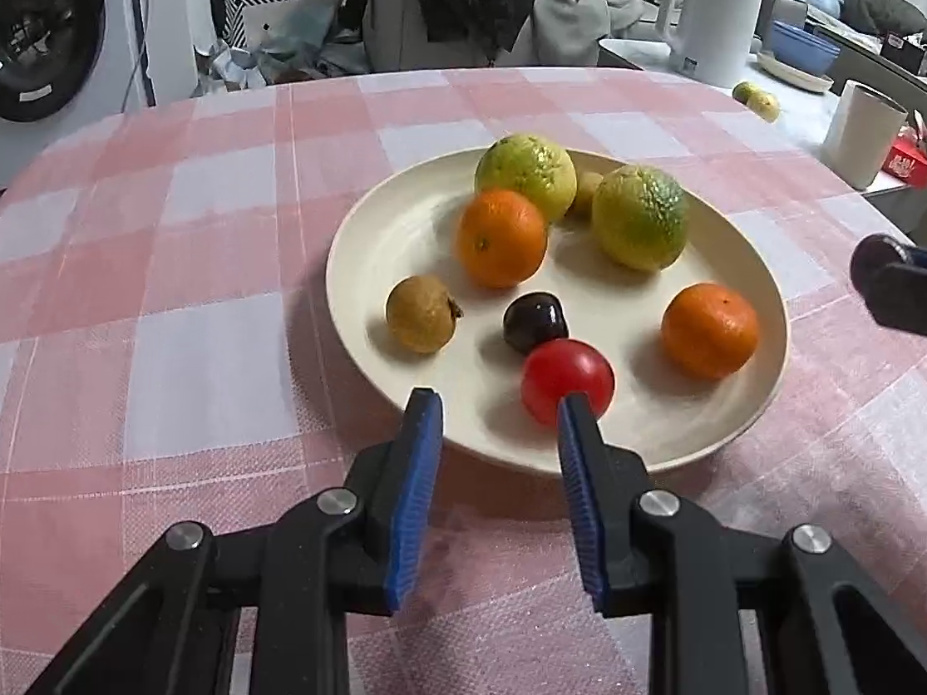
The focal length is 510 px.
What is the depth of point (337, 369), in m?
0.189
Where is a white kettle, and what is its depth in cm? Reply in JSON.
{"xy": [721, 8], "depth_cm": 73.0}
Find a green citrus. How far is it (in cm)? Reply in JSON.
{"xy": [638, 222], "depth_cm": 22.2}
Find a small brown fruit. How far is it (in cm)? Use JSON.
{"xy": [421, 308], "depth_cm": 18.1}
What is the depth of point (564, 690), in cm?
10.9
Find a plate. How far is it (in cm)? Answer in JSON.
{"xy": [670, 417], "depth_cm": 18.3}
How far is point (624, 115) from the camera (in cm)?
40.9
